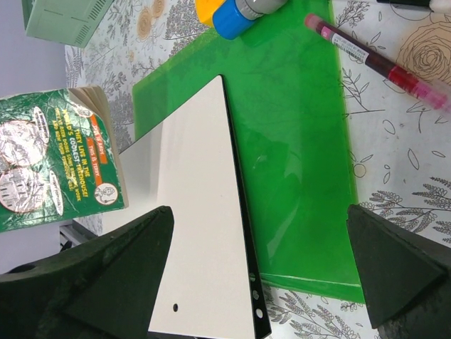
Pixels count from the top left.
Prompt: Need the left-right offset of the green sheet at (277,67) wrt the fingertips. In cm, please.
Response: 1.4 centimetres right or so.

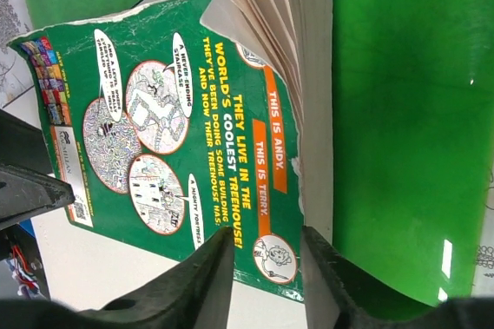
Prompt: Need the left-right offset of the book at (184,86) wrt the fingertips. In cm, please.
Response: 3.6 centimetres left or so.

